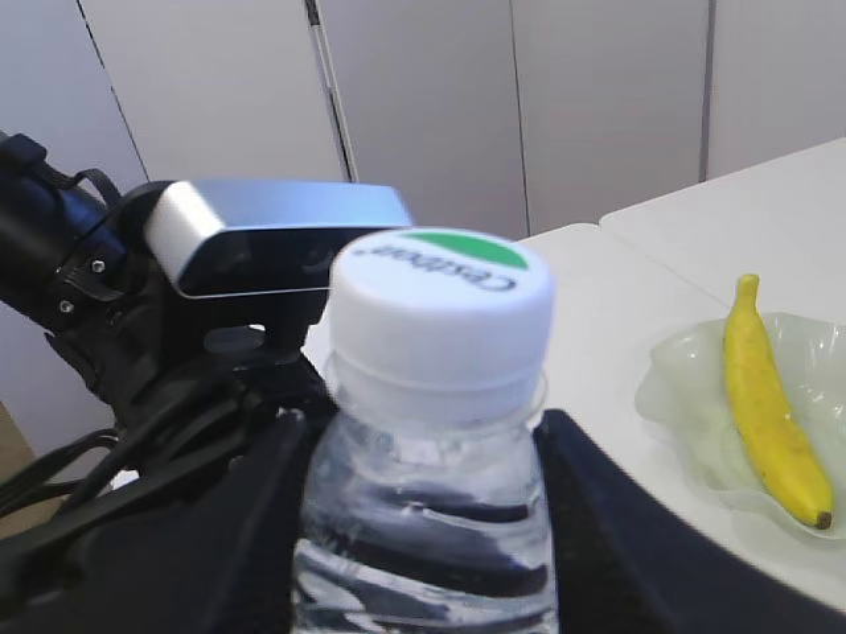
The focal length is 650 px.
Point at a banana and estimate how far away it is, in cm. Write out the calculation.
Position in the image: (769, 403)
Endpoints: (734, 420), (787, 401)
Apparent size = sqrt((787 - 734)**2 + (420 - 401)**2) = 56 px
True size ~ 4.1 cm
Distance = focal length * true size / apparent size = 650 * 4.1 / 56 = 47.6 cm
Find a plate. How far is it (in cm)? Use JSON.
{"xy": [688, 383], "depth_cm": 53.8}
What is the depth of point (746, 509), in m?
0.453
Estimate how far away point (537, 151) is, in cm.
161.6
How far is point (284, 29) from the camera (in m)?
1.281
